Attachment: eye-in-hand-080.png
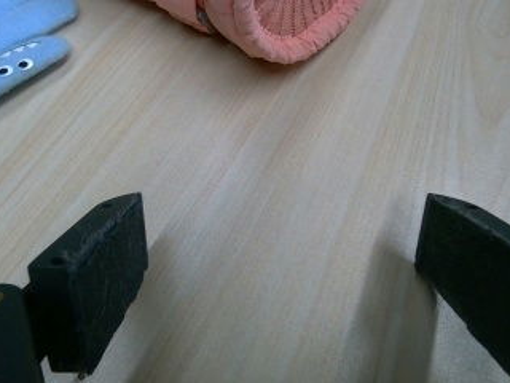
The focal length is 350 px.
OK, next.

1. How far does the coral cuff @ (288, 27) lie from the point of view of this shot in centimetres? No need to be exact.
roughly 12 cm
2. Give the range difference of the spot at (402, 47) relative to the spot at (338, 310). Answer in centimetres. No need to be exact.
roughly 5 cm
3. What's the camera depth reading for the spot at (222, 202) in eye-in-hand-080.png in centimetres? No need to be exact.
roughly 11 cm
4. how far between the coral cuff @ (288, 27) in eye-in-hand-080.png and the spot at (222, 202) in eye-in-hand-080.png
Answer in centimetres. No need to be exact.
roughly 7 cm
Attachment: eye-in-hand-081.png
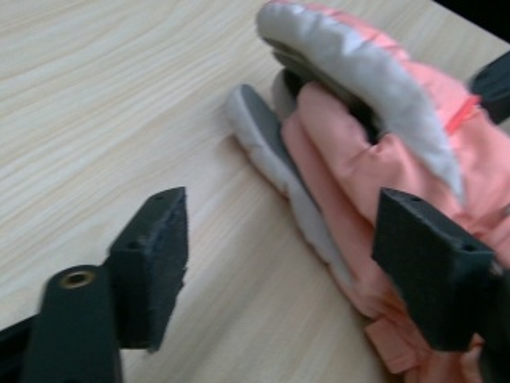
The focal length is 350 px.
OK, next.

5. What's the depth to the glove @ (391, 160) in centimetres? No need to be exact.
roughly 13 cm
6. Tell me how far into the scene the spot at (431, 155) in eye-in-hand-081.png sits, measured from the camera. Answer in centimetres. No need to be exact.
roughly 13 cm
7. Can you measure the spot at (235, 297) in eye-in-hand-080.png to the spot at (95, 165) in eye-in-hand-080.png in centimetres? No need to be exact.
roughly 7 cm
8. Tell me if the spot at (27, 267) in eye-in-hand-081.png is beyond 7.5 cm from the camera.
yep
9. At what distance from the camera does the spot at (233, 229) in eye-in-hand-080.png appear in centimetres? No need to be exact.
roughly 11 cm
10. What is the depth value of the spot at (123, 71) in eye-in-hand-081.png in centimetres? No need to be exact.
roughly 22 cm
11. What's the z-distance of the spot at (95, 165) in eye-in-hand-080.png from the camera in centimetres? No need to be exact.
roughly 12 cm
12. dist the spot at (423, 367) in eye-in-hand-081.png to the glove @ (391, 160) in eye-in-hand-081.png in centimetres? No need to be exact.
roughly 8 cm
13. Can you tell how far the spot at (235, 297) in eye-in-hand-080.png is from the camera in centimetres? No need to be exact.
roughly 10 cm
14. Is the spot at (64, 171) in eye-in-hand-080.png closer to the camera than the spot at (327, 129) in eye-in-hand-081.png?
yep
